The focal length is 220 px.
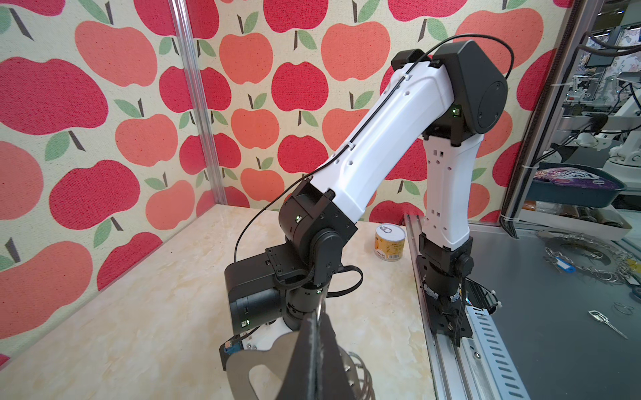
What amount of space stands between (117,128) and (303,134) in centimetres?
50.4

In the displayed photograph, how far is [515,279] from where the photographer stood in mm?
520

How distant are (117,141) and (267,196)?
0.471m

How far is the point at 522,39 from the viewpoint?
1.768ft

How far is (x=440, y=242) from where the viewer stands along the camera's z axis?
15.85 inches

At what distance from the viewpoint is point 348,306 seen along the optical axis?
471 millimetres

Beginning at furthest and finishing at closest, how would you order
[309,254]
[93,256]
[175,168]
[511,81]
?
1. [175,168]
2. [511,81]
3. [93,256]
4. [309,254]

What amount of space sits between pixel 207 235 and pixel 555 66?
3.321ft

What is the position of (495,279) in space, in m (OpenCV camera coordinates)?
(0.418, 0.183, 0.522)

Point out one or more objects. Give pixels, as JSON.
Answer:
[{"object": "key ring", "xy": [242, 372]}]

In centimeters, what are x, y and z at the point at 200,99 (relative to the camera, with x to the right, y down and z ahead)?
(-40.7, -32.0, 79.2)

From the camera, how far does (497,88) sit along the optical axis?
0.268m

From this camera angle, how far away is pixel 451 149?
1.012ft

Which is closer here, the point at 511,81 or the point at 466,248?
the point at 466,248

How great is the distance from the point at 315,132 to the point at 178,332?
606mm

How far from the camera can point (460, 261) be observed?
407 millimetres

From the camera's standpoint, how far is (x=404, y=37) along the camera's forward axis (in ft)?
1.933

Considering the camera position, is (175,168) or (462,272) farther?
(175,168)
